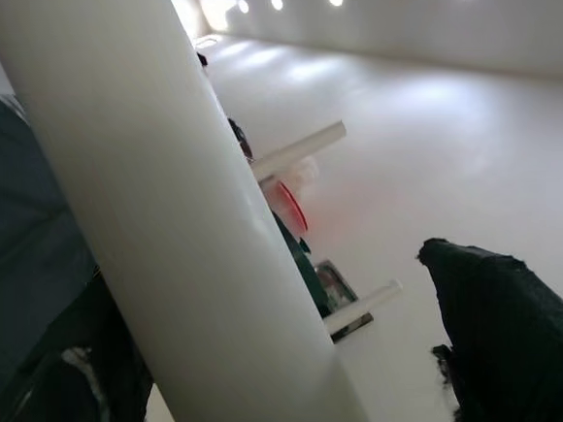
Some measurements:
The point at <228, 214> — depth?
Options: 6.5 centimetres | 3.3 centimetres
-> 6.5 centimetres
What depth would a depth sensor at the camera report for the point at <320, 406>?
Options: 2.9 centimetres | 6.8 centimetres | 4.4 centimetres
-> 6.8 centimetres
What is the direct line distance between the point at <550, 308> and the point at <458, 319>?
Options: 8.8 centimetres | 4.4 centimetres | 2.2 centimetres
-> 2.2 centimetres
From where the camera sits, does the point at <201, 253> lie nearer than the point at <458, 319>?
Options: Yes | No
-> Yes
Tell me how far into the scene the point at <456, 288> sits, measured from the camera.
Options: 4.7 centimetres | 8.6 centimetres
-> 8.6 centimetres
